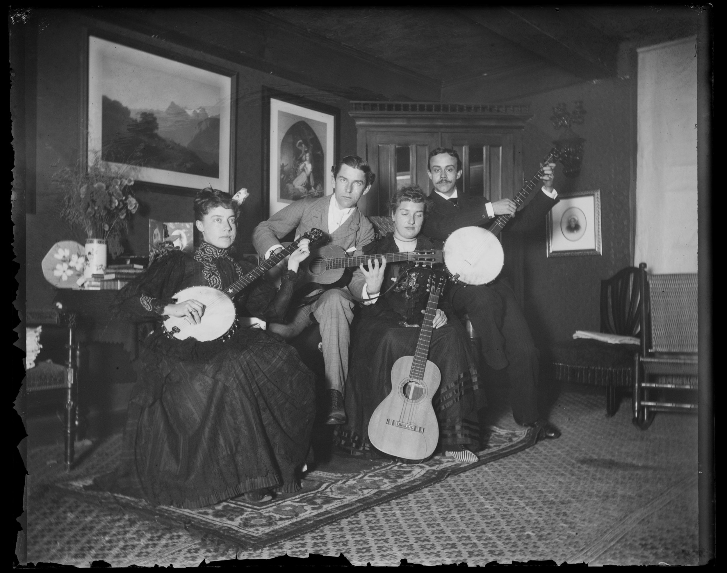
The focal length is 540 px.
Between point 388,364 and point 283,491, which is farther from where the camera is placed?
point 388,364

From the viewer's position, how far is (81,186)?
220cm

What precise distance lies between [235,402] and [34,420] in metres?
0.69

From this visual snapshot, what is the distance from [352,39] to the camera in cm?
226

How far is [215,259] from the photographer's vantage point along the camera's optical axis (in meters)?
2.21

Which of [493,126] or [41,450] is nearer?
[41,450]

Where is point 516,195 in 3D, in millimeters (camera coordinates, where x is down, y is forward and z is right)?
(-415, 2457, 703)

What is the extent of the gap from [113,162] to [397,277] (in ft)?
4.47

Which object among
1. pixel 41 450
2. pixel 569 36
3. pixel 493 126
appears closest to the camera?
pixel 41 450

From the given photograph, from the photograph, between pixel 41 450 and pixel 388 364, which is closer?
pixel 41 450

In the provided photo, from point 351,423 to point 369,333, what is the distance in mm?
431

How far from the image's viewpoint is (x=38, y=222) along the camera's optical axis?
201 centimetres

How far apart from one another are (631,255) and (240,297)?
1808mm

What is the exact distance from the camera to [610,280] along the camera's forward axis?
260 centimetres

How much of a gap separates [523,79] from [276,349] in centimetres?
171

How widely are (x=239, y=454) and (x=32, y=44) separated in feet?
5.28

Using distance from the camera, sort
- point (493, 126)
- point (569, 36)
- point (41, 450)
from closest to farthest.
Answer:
point (41, 450)
point (569, 36)
point (493, 126)

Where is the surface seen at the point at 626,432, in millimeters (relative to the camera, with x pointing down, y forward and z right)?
(736, 2711, 1328)

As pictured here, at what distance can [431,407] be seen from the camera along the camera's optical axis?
90.3 inches

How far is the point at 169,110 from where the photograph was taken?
2283 mm

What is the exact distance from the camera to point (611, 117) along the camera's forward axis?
2453mm

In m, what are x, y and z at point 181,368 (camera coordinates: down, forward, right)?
(0.30, 1.96, -0.66)

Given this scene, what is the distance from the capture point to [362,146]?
2750 millimetres
